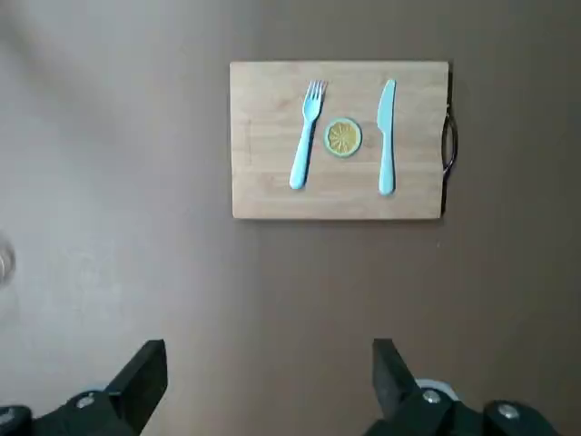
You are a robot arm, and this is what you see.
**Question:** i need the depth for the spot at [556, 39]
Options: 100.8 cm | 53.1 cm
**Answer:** 53.1 cm

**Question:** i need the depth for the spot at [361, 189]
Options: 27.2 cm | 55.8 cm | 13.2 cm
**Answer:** 55.8 cm

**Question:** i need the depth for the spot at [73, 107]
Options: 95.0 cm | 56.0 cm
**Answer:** 56.0 cm

